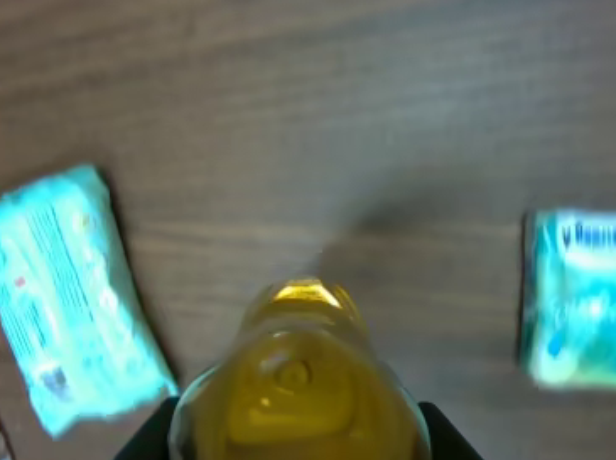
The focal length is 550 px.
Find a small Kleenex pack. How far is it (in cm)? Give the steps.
Location: (594, 251)
Opposite edges: (589, 386), (595, 213)
Apparent size = √((595 - 589)² + (386 - 213)²) = 173 px
Real size ≈ 7.4 cm
Depth = focal length · real size / apparent size = 550 · 7.4 / 173 = 23.5 cm
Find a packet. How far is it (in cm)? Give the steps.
Location: (43, 231)
Opposite edges: (29, 185), (111, 417)
Apparent size = √((111 - 29)² + (417 - 185)²) = 246 px
Real size ≈ 12.9 cm
Depth = focal length · real size / apparent size = 550 · 12.9 / 246 = 28.8 cm
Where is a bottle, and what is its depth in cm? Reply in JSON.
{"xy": [301, 449], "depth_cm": 7.1}
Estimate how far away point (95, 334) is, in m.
0.27
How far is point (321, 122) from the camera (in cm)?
27.1
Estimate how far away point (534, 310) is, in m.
0.24
